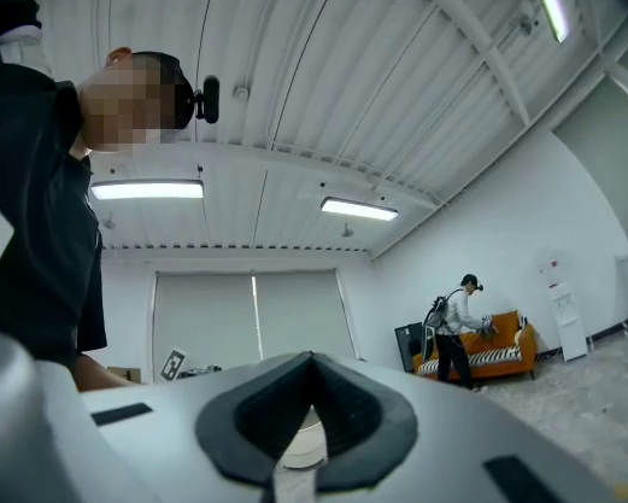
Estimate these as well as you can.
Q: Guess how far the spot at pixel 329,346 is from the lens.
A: Roughly 308.9 cm.
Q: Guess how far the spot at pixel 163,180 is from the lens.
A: Roughly 133.4 cm.
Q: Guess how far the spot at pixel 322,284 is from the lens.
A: Roughly 369.7 cm.
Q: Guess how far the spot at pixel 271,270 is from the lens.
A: Roughly 337.8 cm.
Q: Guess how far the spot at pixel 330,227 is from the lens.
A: Roughly 312.6 cm.
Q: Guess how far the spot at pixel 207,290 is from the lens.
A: Roughly 284.9 cm.
